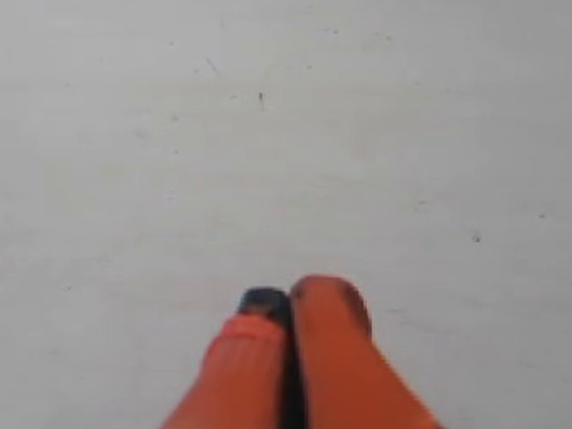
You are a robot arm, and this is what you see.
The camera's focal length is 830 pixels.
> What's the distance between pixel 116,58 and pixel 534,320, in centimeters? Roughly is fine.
About 35cm
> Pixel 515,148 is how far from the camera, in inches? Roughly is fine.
About 19in
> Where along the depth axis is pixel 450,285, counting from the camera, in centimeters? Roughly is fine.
About 39cm
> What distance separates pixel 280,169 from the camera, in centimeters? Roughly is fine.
About 47cm
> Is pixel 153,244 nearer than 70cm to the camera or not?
Yes
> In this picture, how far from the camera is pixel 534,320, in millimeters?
About 374mm
